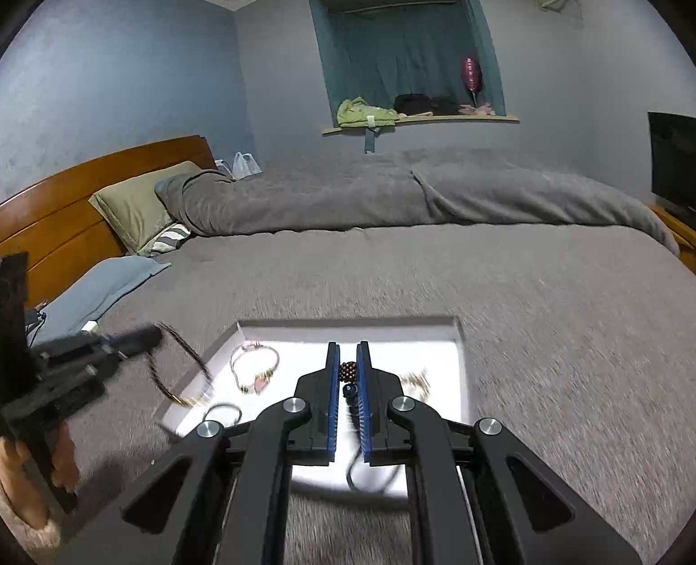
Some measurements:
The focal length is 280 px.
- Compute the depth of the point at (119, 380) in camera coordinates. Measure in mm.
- about 314 millimeters
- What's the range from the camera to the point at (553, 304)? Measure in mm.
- about 299 millimeters
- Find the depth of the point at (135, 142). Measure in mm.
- about 1105 millimeters
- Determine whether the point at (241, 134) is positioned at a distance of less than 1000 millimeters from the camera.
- nope
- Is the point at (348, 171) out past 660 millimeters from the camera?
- yep
